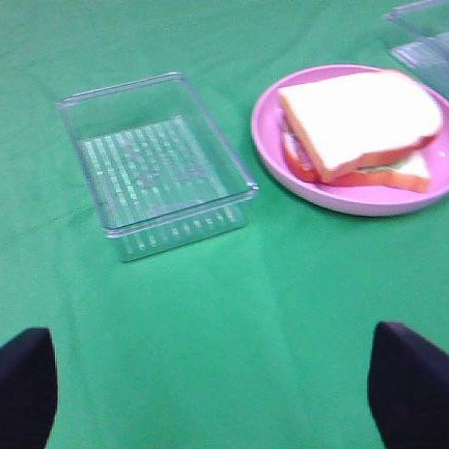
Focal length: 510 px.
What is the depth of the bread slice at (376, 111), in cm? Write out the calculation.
Actual span ≈ 14.2 cm
Edges: (297, 137), (431, 95)
Apparent span = √((431 − 297)² + (137 − 95)²) = 140 px
Distance = focal length × actual span / apparent span = 510 × 14.2 / 140 = 51.7 cm
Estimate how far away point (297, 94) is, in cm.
51.1
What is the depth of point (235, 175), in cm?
45.7
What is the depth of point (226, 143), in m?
0.47
